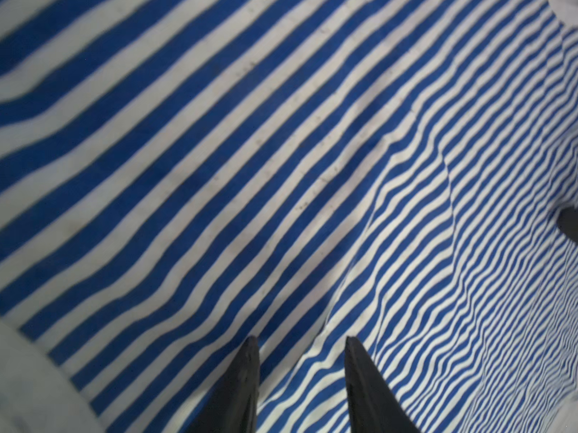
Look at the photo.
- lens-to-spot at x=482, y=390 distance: 18.8 cm.
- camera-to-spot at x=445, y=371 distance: 16.0 cm.
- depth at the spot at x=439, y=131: 12.0 cm.
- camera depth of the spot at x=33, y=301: 7.1 cm.
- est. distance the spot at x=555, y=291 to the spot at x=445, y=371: 15.9 cm.
